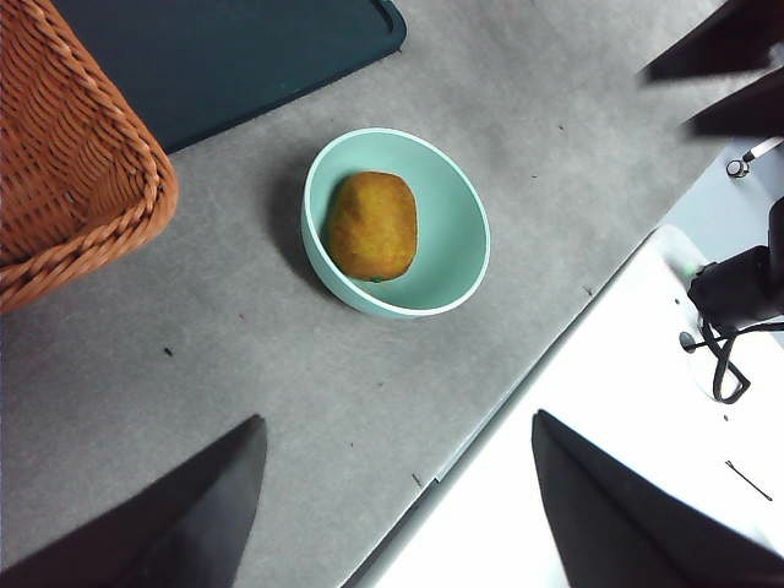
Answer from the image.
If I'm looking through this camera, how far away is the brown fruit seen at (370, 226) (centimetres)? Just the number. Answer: 32.4
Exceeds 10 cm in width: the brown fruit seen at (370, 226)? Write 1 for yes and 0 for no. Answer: 0
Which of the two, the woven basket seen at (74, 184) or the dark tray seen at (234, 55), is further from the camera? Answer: dark tray
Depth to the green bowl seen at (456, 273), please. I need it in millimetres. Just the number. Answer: 355
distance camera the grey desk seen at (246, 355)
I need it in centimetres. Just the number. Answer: 31.1
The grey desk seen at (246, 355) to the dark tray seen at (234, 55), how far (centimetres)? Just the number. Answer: 20.4
